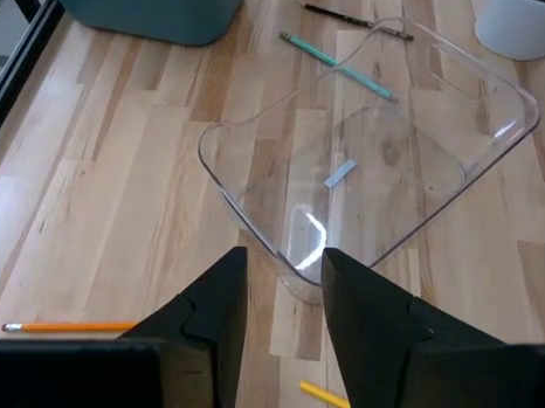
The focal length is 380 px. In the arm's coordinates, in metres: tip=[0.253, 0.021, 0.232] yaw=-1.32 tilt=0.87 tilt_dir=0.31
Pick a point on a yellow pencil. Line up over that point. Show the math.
Yellow pencil: at (315, 391)
Spot straight below the gripper: (289, 366)
Gap right in the picture ≈ 0.022 m
Gap up in the picture ≈ -0.020 m
Picture right, in the arm's axes = (cos(yaw), sin(yaw)) = (cos(-1.32), sin(-1.32)) = (0.248, -0.969)
Picture up, in the arm's axes = (-sin(yaw), cos(yaw)) = (0.969, 0.248)
Move = gap right × picture right + gap up × picture up = 0.022 × (0.248, -0.969) + (-0.020) × (0.969, 0.248) = (-0.014, -0.026) m
Target = tip + move = (0.253, 0.021) + (-0.014, -0.026) = (0.239, -0.005) m
Distance to move = √((-0.014)² + (-0.026)²) = 0.030 m
Lined up to begin with (within 0.02 m)? 0.030 ≥ 0.02, so no
